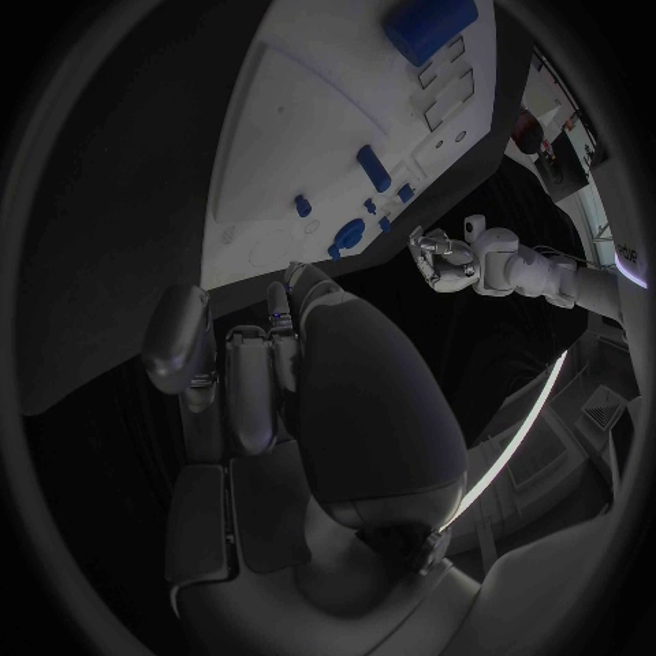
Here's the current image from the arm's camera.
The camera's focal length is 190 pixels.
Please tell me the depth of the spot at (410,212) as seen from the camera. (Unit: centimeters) 39.6 cm
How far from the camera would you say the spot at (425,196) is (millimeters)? 347 mm
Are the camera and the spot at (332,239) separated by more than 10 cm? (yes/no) yes
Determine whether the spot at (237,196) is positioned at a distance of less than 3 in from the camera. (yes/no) no
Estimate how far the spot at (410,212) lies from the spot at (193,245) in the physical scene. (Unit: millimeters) 458 mm
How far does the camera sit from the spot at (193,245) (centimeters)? 14.4 cm
